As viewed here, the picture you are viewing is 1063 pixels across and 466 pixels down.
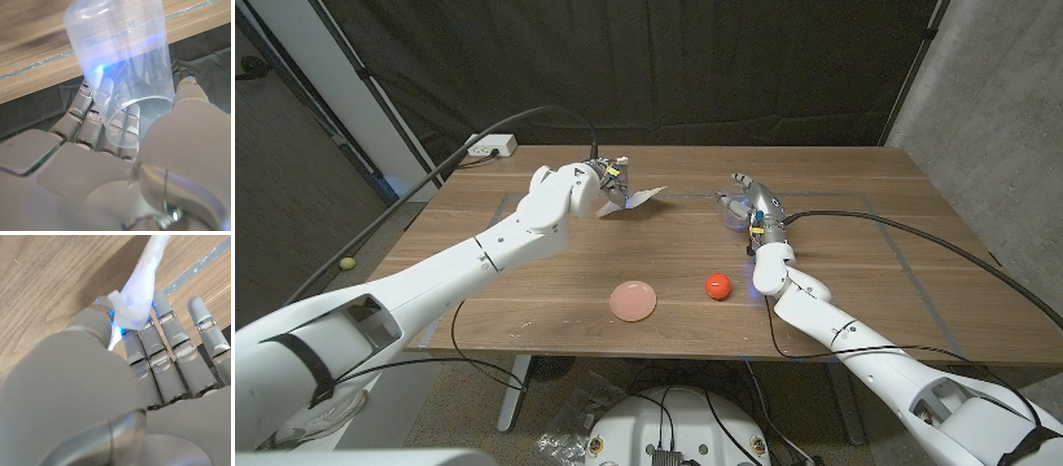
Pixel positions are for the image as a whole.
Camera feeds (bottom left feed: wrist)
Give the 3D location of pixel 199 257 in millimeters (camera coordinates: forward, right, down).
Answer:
(242, 119, -121)

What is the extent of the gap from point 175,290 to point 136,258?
3.58 inches

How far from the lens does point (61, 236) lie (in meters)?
0.187

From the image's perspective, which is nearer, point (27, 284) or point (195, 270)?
point (27, 284)

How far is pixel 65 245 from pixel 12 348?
0.158m

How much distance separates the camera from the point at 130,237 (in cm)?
20.1

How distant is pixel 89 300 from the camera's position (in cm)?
25.5

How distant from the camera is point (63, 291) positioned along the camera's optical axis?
23.3 centimetres

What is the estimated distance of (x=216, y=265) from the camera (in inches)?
10.18

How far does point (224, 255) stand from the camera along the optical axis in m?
0.248

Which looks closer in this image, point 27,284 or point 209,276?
point 27,284

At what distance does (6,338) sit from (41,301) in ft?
0.239

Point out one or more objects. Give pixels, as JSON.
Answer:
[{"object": "napkin", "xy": [142, 281]}]

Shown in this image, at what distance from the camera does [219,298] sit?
32.4 centimetres

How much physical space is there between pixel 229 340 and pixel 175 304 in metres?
0.226

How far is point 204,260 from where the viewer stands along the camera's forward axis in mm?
247

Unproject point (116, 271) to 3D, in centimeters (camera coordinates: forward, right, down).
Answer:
(23.0, 0.3, -8.8)
